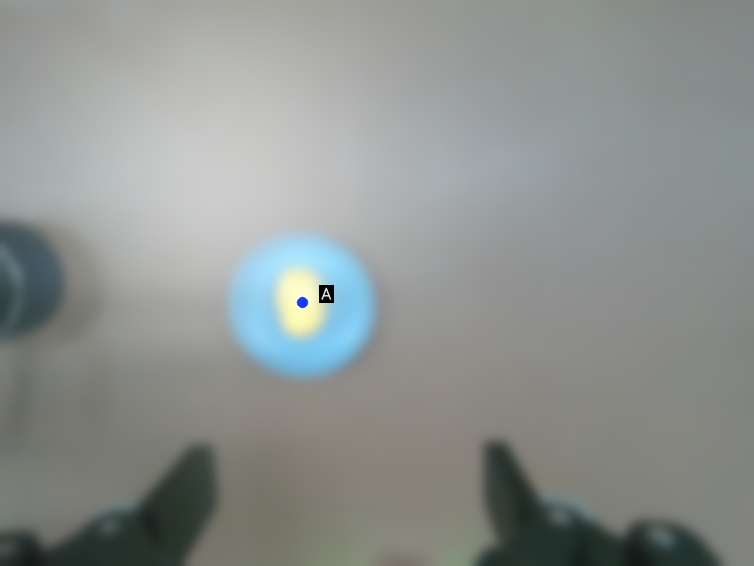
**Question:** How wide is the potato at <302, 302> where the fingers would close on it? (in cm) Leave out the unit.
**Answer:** 6.3

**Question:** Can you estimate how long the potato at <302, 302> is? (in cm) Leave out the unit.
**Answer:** 8.9

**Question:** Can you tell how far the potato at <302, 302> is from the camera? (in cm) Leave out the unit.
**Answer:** 58.0

